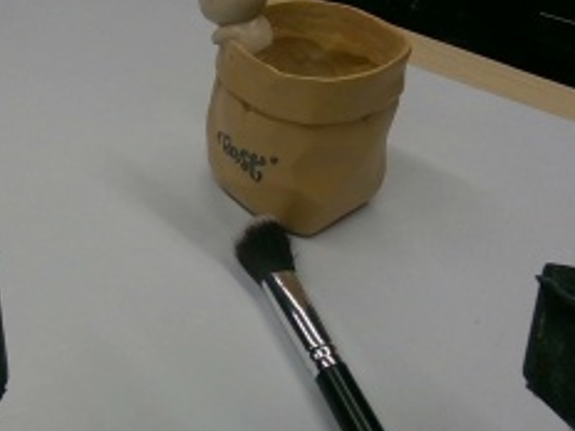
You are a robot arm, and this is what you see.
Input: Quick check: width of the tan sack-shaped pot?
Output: 7.4 centimeters
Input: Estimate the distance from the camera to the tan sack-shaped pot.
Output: 19.1 centimeters
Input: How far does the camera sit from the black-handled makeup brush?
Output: 21.8 centimeters
